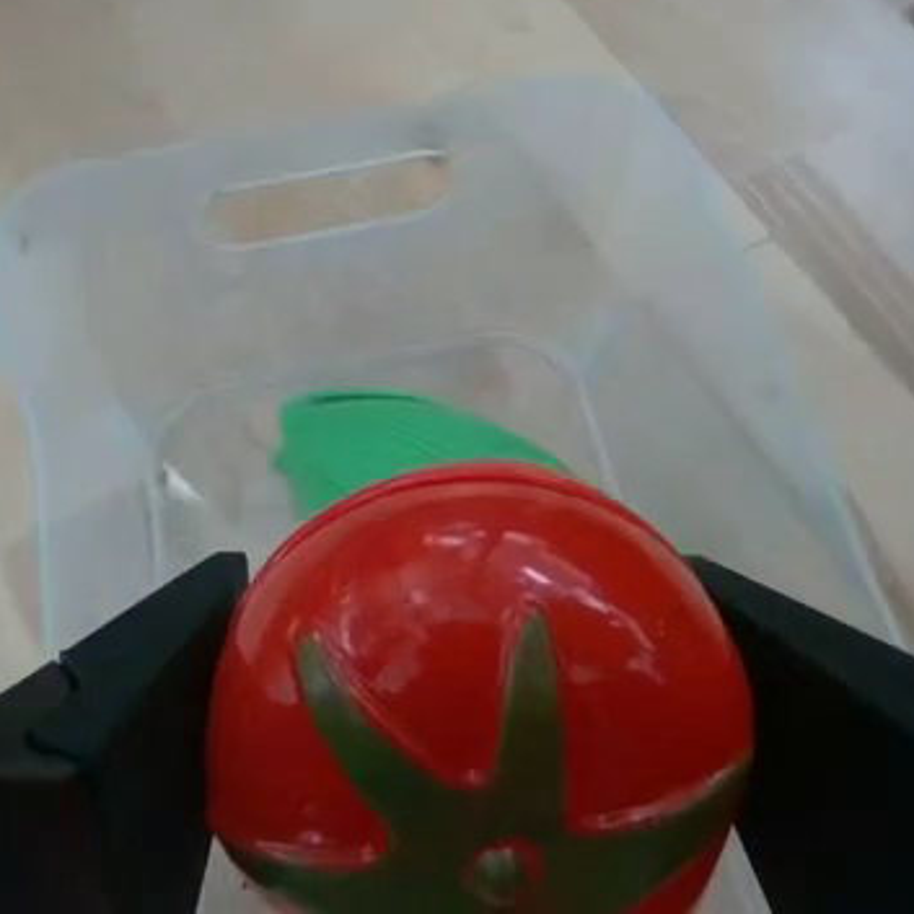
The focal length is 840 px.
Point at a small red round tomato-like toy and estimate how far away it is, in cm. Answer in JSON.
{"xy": [480, 731], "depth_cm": 6.7}
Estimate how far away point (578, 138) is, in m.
0.262
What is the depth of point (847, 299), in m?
0.237
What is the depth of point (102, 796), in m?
0.061
